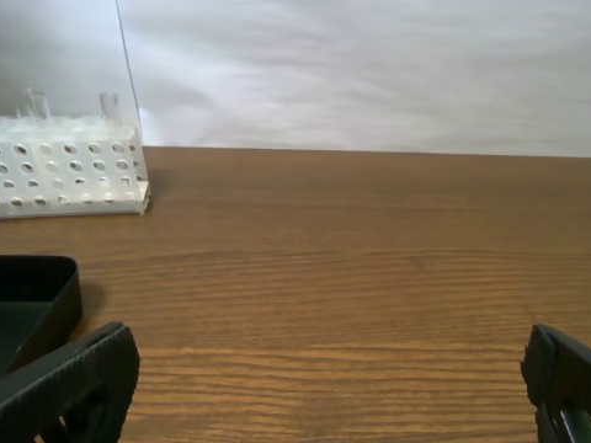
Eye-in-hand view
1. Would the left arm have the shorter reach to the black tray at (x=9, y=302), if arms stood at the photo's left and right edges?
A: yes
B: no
A: yes
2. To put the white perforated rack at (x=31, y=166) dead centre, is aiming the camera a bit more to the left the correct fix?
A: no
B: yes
B: yes
